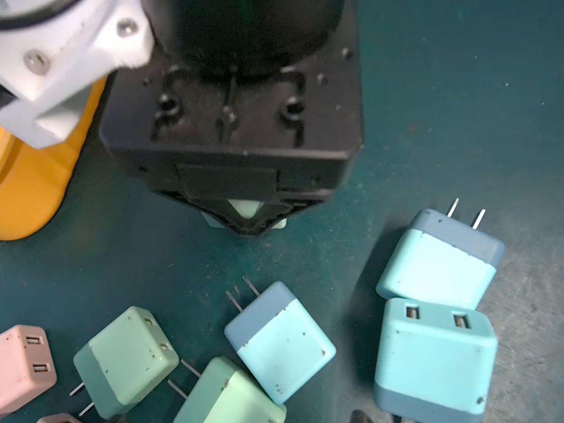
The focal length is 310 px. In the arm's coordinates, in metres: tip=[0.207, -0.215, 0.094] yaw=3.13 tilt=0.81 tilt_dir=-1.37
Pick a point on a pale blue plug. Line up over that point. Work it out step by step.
Pale blue plug: at (438, 347)
Going straight down, the gripper lands at: (264, 386)
Gap right in the picture ≈ 0.074 m
Gap up in the picture ≈ 0.016 m
Picture right, in the arm's axes = (cos(yaw), sin(yaw)) = (cos(3.13), sin(3.13)) = (-1.000, 0.012)
Picture up, in the arm's axes = (-sin(yaw), cos(yaw)) = (-0.012, -1.000)
Move = gap right × picture right + gap up × picture up = 0.074 × (-1.000, 0.012) + 0.016 × (-0.012, -1.000) = (-0.074, -0.015) m
Goal = tip + move = (0.207, -0.215) + (-0.074, -0.015) = (0.133, -0.230) m
Distance to move = √((-0.074)² + (-0.015)²) = 0.076 m
Lined up to begin with (within 0.02 m)? 0.076 ≥ 0.02, so no
